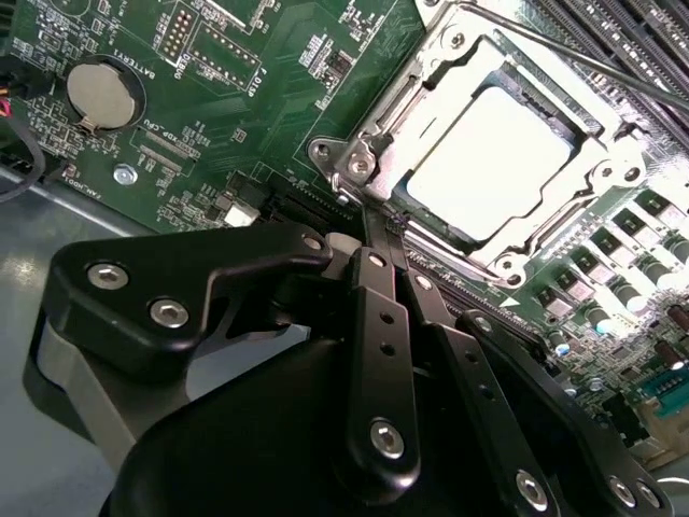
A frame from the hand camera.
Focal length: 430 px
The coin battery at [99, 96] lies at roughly 12.9 centimeters from the camera.
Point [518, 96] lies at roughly 13.1 centimeters from the camera.
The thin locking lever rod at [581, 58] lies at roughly 12.7 centimeters from the camera.
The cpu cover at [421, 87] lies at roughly 12.8 centimeters from the camera.
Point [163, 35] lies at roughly 12.5 centimeters from the camera.
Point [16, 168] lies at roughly 14.0 centimeters from the camera.
